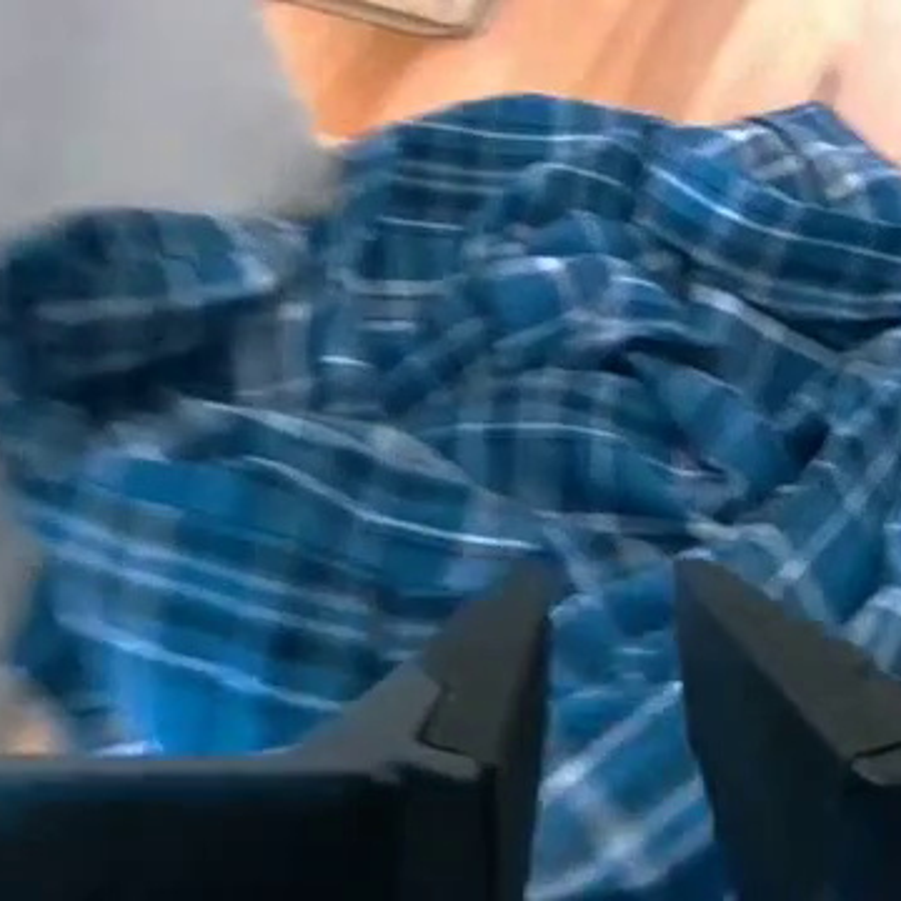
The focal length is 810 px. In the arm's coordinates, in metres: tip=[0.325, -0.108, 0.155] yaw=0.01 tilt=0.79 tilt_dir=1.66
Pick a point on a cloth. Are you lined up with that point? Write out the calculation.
Cloth: at (634, 341)
Spot straight below the gripper: (622, 742)
Gap right in the image ≈ 0.008 m
Gap up in the image ≈ 0.122 m
Image right, in the arm's axes = (cos(yaw), sin(yaw)) = (cos(0.01), sin(0.01)) = (1.000, 0.010)
Image up, in the arm's axes = (-sin(yaw), cos(yaw)) = (-0.010, 1.000)
Move = gap right * image right + gap up * image up = 0.008 * (1.000, 0.010) + 0.122 * (-0.010, 1.000) = (0.007, 0.122) m
Goal = tip + move = (0.325, -0.108) + (0.007, 0.122) = (0.332, 0.014) m
Distance to move = sqrt(0.007^2 + 0.122^2) = 0.122 m
Lined up (within 0.02 m)? 0.122 >= 0.02, so no
